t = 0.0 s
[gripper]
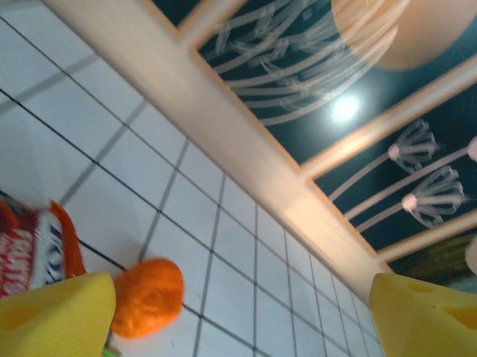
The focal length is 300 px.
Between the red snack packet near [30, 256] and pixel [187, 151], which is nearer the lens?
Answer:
red snack packet near [30, 256]
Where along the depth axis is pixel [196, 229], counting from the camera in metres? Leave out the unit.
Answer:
0.430
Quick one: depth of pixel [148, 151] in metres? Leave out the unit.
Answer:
0.440
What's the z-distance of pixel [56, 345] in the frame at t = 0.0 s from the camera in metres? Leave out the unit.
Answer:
0.064
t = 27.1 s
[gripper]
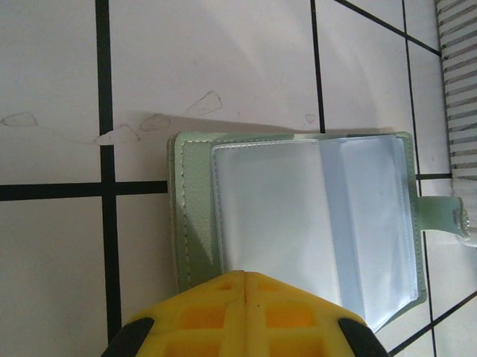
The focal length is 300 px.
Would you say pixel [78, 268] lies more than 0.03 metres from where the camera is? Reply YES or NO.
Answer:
YES.
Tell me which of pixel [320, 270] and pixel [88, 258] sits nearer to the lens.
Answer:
pixel [88, 258]
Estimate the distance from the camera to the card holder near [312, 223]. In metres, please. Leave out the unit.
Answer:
0.116
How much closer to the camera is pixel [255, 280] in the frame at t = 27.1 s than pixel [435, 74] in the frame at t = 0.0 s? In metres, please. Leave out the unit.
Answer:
0.419
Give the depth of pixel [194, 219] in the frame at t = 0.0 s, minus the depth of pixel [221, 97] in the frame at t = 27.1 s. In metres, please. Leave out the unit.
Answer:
0.327
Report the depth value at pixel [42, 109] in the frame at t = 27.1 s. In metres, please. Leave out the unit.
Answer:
0.078
